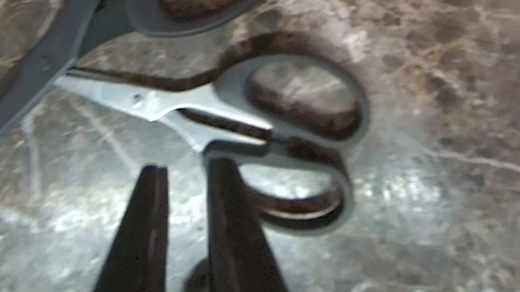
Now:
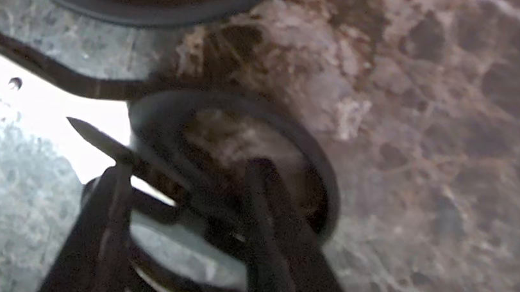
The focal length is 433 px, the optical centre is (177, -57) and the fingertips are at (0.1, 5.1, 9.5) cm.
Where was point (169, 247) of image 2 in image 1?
[270, 173]
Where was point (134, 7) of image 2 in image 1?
[195, 21]
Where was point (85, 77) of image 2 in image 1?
[179, 80]
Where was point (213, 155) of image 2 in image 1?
[277, 104]
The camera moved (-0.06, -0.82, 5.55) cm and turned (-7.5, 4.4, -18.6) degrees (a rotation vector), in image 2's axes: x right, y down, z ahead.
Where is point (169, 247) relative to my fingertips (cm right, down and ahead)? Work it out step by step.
Match in image 1: (270, 173)
Lens distortion: small
Without the rotation = (270, 173) rotated by (7.5, -4.4, 18.6) degrees = (168, 115)
Disparity in y = 115 - 247 = -132 px
Pixels from centre = 115 - (-57) = 172 px
Depth = (focal length * move down - pixels from centre * move ahead) / disparity = (433 * (-0.82) - 172 * 5.55) / (-132) = (-355.06 - 954.6) / (-132) = -1309.66 / (-132) = 9.9 cm
Right of the camera ≈ -0.2 cm
Down from the camera ≈ 6.5 cm
Offset = (right, down, depth) - fingertips = (-0.2, 6.5, 9.9) - (0.1, 5.1, 9.5) = (-0.3, 1.4, 0.4) cm
Between the fingers? maybe
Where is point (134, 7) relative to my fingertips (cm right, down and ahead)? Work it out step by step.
Match in image 1: (195, 21)
Lens distortion: small
Without the rotation = (195, 21) rotated by (7.5, -4.4, 18.6) degrees = (146, -39)
Disparity in y = -39 - 7 = -46 px
Pixels from centre = -39 - (-57) = 18 px
Depth = (focal length * move down - pixels from centre * move ahead) / disparity = (433 * (-0.82) - 18 * 5.55) / (-46) = (-355.06 - 99.9) / (-46) = -454.96 / (-46) = 9.9 cm
Right of the camera = (x - centre x) * depth / focal length = (134 - 177) * 9.9 / 433 = -1.0 cm
Down from the camera = (y - centre y) * depth / focal length = (7 - (-57)) * 9.9 / 433 = 1.5 cm
Offset = (right, down, depth) - fingertips = (-1.0, 1.5, 9.9) - (0.1, 5.1, 9.5) = (-1.1, -3.6, 0.4) cm
Between the fingers? no
